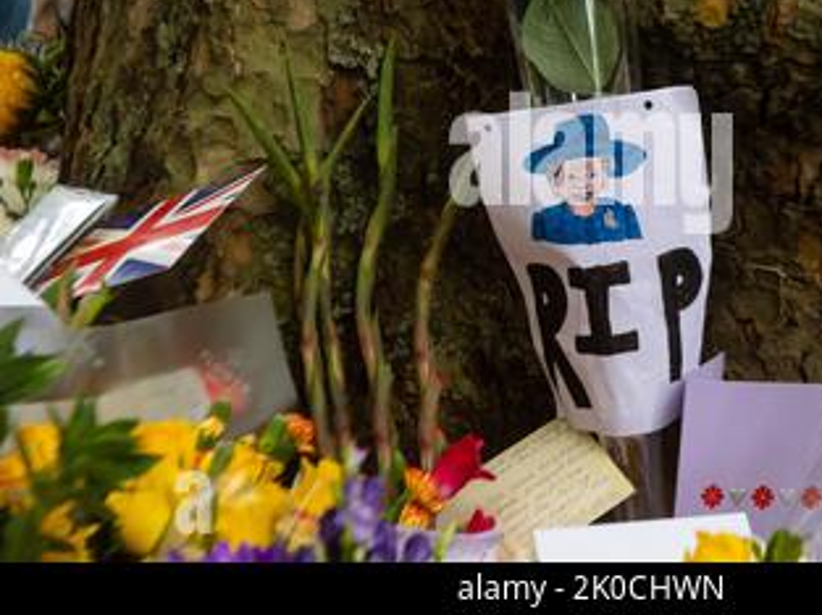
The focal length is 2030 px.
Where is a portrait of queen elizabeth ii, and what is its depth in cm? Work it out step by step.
Location: (584, 185)
Endpoints: (586, 114), (586, 243)
Size in the image = 243 - 114 = 129 px
Actual size: about 10.3 cm
Distance from the camera = focal length * actual size / size in the image = 2030 * 10.3 / 129 = 162.1 cm
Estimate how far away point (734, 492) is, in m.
1.666
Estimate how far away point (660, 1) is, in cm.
167.6
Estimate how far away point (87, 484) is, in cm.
128.0
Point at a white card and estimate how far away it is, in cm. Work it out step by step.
Location: (605, 248)
Endpoints: (581, 103), (634, 434)
Size in the image = sqrt((634 - 581)^2 + (434 - 103)^2) = 335 px
Actual size: about 27.1 cm
Distance from the camera = focal length * actual size / size in the image = 2030 * 27.1 / 335 = 164.2 cm
